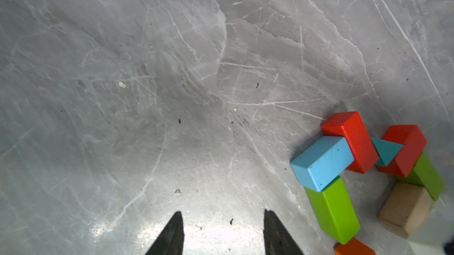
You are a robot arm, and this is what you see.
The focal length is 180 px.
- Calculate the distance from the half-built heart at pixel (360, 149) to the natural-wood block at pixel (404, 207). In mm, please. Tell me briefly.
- They're about 112 mm apart.
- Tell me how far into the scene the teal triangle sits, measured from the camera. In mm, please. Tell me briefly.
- Roughly 204 mm from the viewpoint.
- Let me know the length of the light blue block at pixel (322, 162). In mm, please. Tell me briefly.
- About 64 mm.
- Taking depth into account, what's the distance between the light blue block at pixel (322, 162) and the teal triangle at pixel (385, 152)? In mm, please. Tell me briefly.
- Approximately 90 mm.
